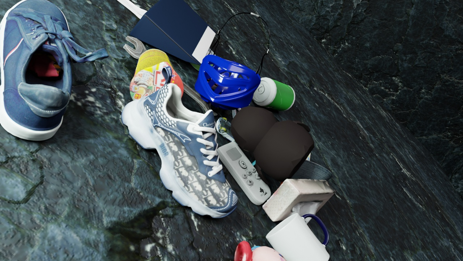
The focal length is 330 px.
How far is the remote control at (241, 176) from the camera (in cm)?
73.3
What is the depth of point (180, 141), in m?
0.523
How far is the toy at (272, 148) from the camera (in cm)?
72.9
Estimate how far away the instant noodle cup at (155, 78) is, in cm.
67.2
